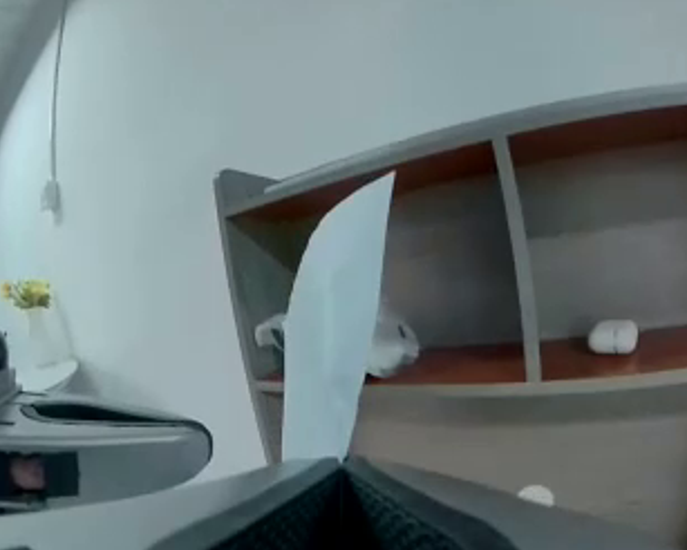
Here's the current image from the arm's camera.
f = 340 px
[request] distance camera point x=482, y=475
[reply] 39.6 centimeters.
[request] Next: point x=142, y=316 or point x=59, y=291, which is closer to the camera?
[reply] Point x=142, y=316.
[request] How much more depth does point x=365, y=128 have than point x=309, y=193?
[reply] 10.3 centimeters.
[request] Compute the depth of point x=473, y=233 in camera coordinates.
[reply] 38.7 centimeters.
